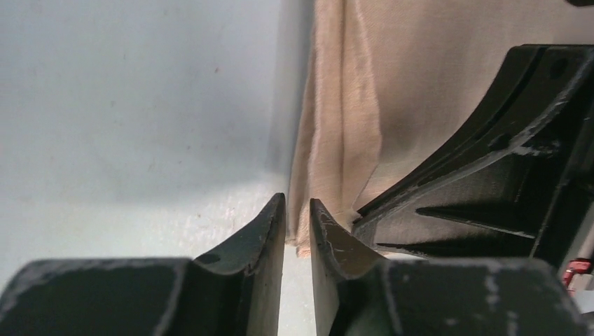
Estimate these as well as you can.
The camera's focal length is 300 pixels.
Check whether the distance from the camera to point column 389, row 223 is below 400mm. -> Yes
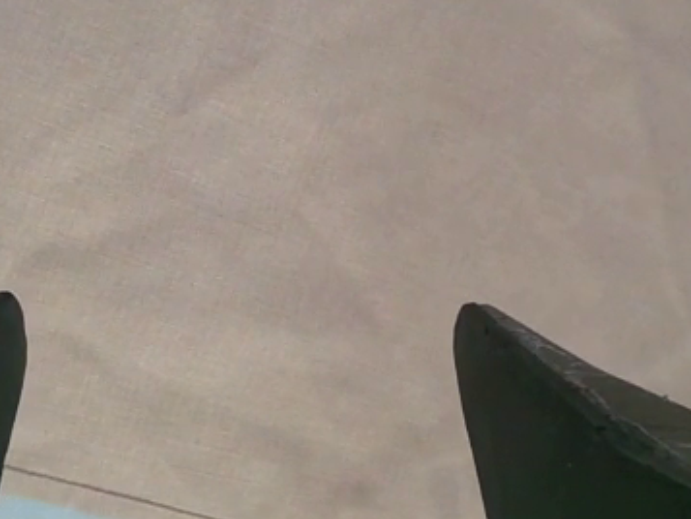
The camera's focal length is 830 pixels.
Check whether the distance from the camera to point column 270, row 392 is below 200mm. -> No
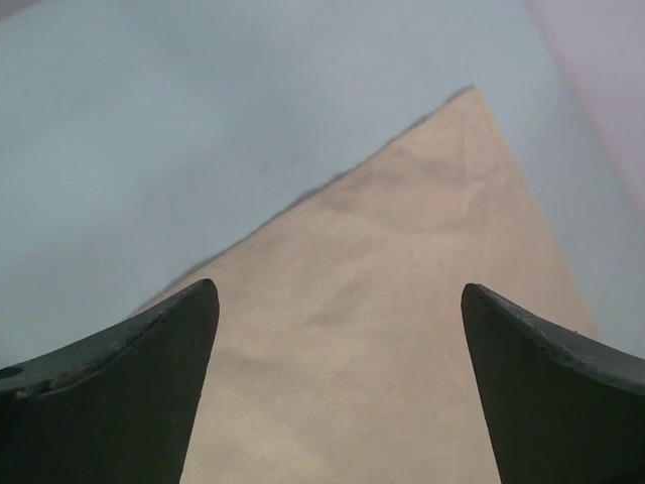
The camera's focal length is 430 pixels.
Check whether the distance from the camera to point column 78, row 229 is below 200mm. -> No
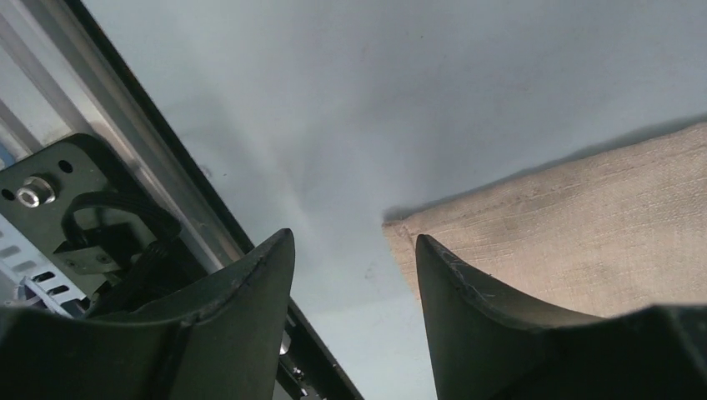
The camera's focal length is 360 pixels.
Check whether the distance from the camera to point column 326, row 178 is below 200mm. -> Yes
